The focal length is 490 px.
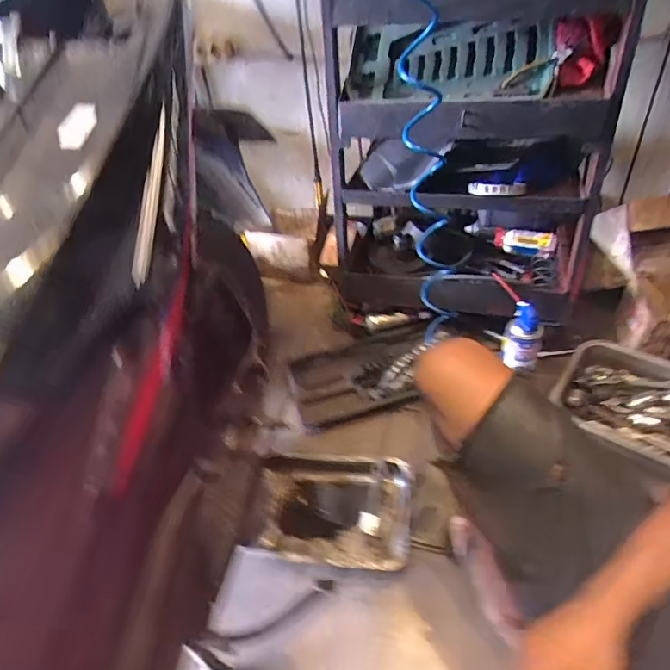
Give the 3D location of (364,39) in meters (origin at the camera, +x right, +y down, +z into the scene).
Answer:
(0.061, -0.605, 1.002)

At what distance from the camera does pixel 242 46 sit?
1598 millimetres

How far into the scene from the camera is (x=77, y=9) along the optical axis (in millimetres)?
551

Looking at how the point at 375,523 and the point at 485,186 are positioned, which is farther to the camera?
the point at 485,186

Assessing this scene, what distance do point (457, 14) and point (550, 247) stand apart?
628mm

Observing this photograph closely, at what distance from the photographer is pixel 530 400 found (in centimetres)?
53.6

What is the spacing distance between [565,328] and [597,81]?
540 millimetres

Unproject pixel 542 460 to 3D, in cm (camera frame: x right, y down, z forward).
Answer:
(22.2, 13.4, 52.2)

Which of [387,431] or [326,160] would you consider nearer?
[387,431]

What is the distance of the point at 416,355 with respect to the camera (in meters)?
1.111

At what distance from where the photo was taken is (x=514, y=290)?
109.1cm

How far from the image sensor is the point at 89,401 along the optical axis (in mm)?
541

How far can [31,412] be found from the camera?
50.7 cm

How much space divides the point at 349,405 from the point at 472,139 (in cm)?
59.9

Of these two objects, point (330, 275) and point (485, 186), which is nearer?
point (485, 186)

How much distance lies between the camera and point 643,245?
119.7cm

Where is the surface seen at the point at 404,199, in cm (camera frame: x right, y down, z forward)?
(15.2, -29.7, 107.2)

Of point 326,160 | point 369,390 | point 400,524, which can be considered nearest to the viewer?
point 400,524

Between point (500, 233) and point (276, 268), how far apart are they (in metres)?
0.720

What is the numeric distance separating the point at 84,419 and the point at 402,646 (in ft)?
2.037

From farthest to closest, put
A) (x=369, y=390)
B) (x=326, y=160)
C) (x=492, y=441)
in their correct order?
(x=326, y=160), (x=369, y=390), (x=492, y=441)

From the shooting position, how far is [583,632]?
1.433ft

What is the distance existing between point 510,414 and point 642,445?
0.598 metres
